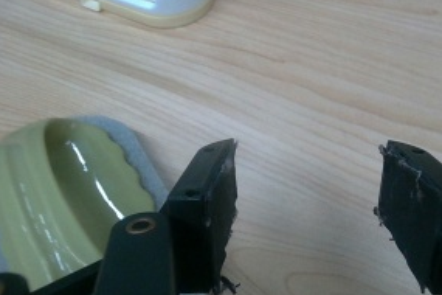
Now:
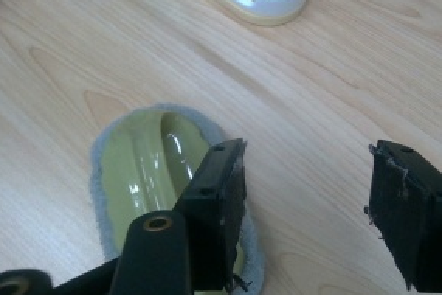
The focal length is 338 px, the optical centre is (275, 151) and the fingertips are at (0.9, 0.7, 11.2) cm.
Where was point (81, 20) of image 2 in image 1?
out of view
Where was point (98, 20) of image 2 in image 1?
out of view
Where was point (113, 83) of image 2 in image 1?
[14, 116]
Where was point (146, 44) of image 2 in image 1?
[48, 71]
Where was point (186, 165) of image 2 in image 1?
[92, 171]
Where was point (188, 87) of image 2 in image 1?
[100, 102]
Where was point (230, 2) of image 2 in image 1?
[132, 10]
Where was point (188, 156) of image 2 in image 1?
[94, 161]
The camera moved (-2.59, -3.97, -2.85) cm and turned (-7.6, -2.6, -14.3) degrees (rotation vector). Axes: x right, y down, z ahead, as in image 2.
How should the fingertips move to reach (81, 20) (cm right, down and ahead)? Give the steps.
In image 1: out of view, so can't triangulate
Depth by eye ~ 25.7 cm
Right of the camera ~ -14.9 cm
Down from the camera ~ -10.0 cm
From the fingertips = (right, down, depth) - fingertips = (-14.9, -10.0, 25.7) - (0.9, 0.7, 11.2) = (-15.8, -10.7, 14.5) cm
Between the fingers? no
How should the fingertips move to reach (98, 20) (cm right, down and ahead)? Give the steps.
In image 1: out of view, so can't triangulate
Depth by eye ~ 25.8 cm
Right of the camera = (x - centre x) * depth / focal length = (98 - 275) * 25.8 / 338 = -13.5 cm
Down from the camera = (y - centre y) * depth / focal length = (20 - 151) * 25.8 / 338 = -10.0 cm
From the fingertips = (right, down, depth) - fingertips = (-13.5, -10.0, 25.8) - (0.9, 0.7, 11.2) = (-14.4, -10.7, 14.6) cm
Between the fingers? no
